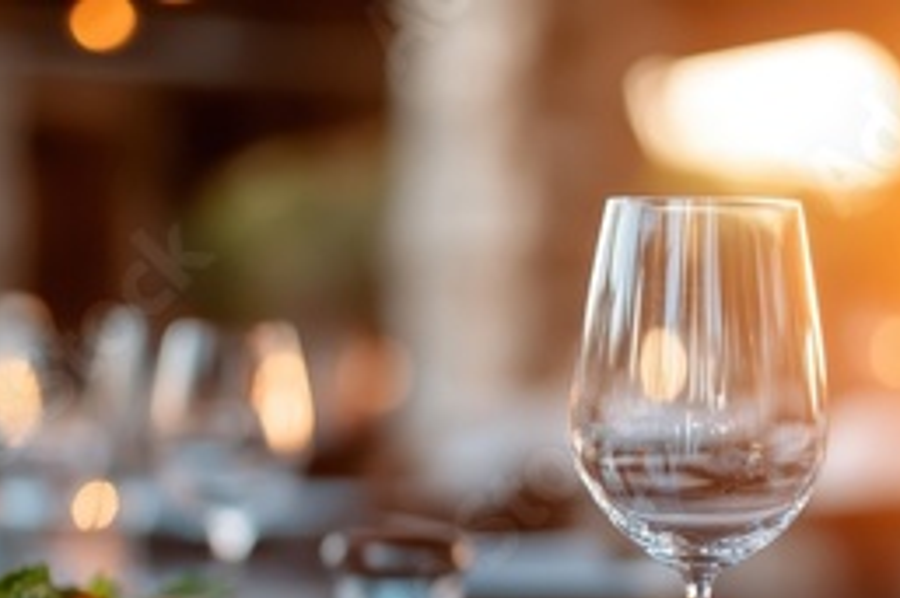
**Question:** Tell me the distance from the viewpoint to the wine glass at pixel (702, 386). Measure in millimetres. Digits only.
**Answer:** 1089

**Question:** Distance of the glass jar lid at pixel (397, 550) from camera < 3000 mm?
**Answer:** Yes

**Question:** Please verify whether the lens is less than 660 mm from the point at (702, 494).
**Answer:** No

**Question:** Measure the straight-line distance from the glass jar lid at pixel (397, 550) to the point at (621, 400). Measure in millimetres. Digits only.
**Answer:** 279

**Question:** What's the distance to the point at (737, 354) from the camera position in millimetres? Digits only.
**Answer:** 1092

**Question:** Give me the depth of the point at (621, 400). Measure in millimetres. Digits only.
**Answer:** 1093

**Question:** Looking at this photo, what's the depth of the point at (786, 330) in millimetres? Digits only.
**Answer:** 1100

